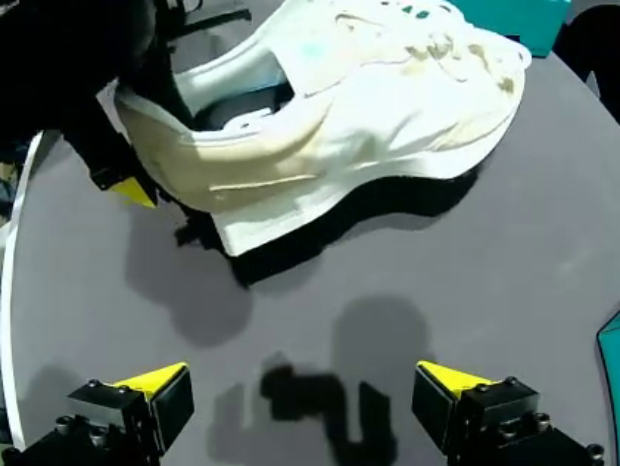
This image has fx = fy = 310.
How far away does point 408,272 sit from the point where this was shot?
24 cm
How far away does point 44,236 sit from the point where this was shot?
28 cm
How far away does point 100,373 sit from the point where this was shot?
21 cm
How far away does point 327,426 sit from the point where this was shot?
19 cm
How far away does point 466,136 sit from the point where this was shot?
18 cm
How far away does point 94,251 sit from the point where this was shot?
27 cm
